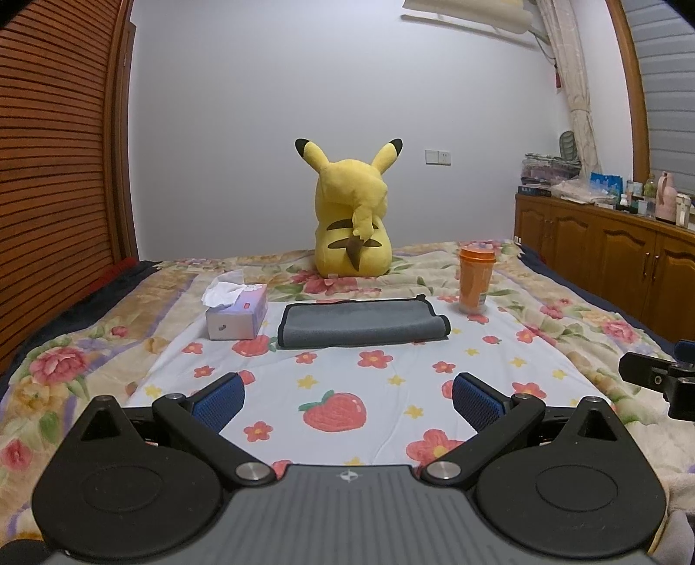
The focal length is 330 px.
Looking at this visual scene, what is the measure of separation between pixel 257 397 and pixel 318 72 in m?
1.82

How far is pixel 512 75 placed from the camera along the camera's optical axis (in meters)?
1.57

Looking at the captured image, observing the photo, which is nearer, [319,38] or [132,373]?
[132,373]

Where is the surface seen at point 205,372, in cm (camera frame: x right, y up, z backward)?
(-21.9, -10.6, -43.9)

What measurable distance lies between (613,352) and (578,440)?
63.1 centimetres

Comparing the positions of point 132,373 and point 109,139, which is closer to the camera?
point 132,373

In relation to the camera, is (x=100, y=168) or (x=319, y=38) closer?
(x=100, y=168)

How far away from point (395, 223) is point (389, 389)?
5.281 feet

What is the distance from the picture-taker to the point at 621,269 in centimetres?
106.1

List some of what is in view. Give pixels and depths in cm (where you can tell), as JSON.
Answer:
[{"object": "grey towel", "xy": [363, 323], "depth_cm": 56.8}, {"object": "yellow Pikachu plush", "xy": [352, 235], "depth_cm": 86.1}, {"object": "orange cup", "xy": [476, 278], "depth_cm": 61.1}, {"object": "wooden wardrobe", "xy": [57, 174]}, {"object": "tissue box", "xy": [237, 315], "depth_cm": 52.5}, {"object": "white flowered cloth", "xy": [391, 383], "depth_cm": 42.7}]

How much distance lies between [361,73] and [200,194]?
1.19 metres

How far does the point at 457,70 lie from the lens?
1.56 m

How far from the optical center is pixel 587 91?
125.3 cm

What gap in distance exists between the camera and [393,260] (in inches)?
42.40

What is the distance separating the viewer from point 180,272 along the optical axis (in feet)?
3.02

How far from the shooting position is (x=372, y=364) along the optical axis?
47.1 centimetres

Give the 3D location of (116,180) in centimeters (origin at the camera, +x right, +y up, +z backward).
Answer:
(-74.9, 38.4, -77.3)

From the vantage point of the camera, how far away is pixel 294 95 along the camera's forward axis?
154.9cm
